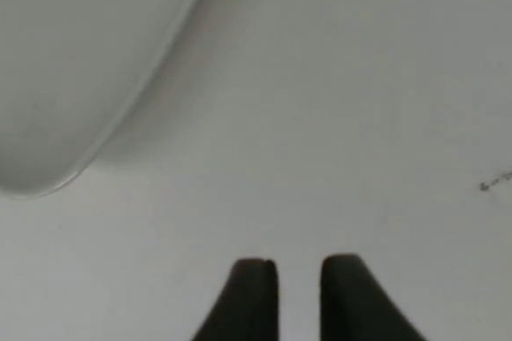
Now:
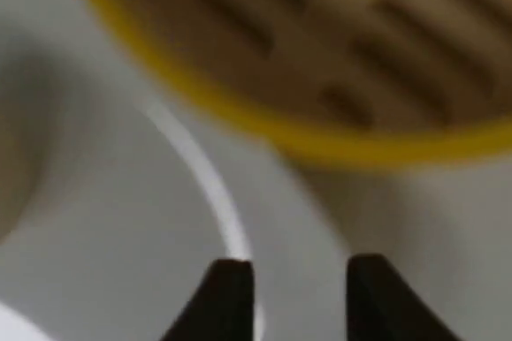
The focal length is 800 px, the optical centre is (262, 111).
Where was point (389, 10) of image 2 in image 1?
out of view
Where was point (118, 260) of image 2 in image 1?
out of view
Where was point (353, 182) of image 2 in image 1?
out of view
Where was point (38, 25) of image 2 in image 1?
out of view
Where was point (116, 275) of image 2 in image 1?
out of view
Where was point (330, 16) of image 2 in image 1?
out of view
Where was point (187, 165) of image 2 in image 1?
out of view
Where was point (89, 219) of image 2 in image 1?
out of view
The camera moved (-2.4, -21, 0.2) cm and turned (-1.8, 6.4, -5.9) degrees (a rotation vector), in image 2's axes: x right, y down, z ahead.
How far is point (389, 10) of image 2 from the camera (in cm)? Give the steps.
In image 1: out of view, so can't triangulate
Depth by eye ≈ 23.8 cm
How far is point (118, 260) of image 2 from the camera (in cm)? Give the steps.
In image 1: out of view, so can't triangulate
Depth by eye ≈ 28.2 cm
